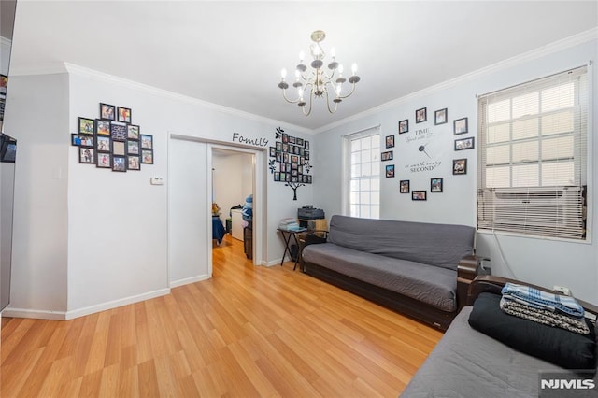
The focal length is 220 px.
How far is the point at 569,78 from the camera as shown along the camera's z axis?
1.97 m

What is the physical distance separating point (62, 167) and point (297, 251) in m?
3.27

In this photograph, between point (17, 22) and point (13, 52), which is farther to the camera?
point (13, 52)

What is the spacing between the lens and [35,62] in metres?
2.18

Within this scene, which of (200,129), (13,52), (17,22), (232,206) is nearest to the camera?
(17,22)

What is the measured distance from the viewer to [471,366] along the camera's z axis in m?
1.08

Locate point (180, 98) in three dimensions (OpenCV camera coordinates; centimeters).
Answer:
(-157, -134, 295)

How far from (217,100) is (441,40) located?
2667mm

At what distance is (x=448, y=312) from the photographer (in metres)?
2.01

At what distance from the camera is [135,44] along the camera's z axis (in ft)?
6.49

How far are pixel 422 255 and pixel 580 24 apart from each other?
7.84 ft

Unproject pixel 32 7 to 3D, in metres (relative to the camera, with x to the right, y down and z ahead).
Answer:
(-1.91, -1.37, 1.58)

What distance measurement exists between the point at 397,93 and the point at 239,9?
7.21 feet

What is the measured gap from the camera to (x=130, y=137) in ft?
8.54

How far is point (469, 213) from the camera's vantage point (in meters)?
2.53

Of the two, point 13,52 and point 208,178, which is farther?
point 208,178

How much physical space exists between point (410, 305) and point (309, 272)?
1556 mm

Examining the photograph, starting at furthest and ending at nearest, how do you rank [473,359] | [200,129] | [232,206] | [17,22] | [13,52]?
[232,206]
[200,129]
[13,52]
[17,22]
[473,359]

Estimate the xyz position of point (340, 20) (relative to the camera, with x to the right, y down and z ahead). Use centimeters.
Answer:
(32, -138, 171)

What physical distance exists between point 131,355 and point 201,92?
2863mm

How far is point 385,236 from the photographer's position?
10.0 feet

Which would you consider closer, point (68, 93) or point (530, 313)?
point (530, 313)

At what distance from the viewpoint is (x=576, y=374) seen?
40.7 inches
